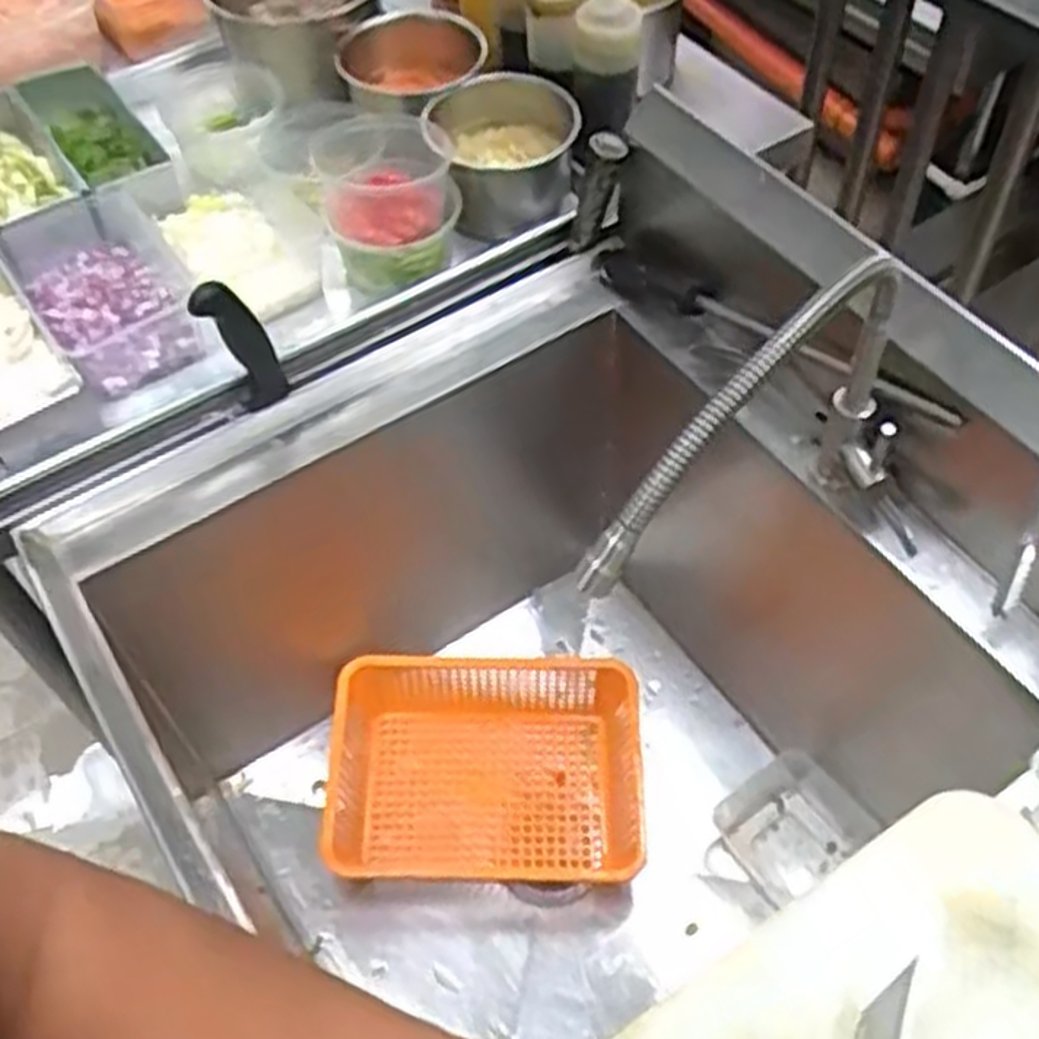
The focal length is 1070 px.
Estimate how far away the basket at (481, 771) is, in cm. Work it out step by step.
Endpoints: (327, 771), (642, 771)
Actual size ≈ 32.1 cm
Size in the image = 642 - 327 = 315 px
Distance from the camera = focal length * actual size / size in the image = 1070 * 32.1 / 315 = 109.0 cm
